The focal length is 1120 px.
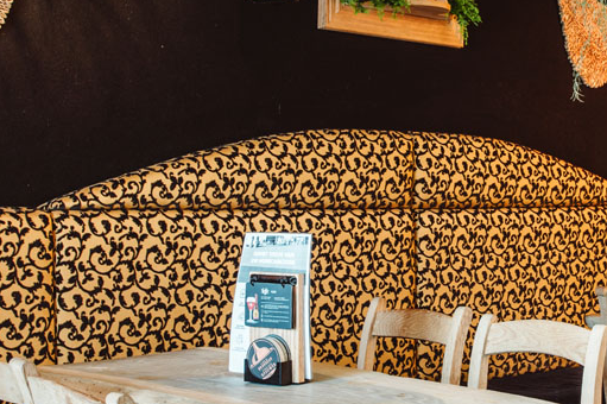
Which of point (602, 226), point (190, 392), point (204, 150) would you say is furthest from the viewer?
point (602, 226)

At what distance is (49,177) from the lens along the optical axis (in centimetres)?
397

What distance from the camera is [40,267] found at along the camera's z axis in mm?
3664

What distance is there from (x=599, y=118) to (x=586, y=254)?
2.99ft

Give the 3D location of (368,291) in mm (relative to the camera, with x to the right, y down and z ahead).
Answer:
(256, 348, 4380)

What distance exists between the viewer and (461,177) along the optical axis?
16.0 feet

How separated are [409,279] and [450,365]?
1497mm

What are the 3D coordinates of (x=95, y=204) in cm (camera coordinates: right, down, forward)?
(-69, 1, 392)

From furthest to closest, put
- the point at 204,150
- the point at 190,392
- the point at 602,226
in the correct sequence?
the point at 602,226
the point at 204,150
the point at 190,392

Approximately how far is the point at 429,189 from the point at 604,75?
5.17 ft

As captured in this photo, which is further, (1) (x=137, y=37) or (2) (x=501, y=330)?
(1) (x=137, y=37)

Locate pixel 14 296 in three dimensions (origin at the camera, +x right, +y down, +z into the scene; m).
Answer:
(-0.87, 0.28, 3.61)

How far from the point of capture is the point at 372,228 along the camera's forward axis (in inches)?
174

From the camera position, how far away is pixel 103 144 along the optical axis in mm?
4074

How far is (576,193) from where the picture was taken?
544 centimetres

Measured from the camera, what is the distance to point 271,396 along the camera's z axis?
251 cm

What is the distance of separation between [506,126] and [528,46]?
436mm

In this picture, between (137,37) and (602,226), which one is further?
(602,226)

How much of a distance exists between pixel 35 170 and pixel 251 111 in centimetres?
88

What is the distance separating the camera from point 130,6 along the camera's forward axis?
4117 millimetres

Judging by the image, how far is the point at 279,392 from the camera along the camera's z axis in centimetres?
256

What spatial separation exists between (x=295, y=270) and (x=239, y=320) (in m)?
0.21
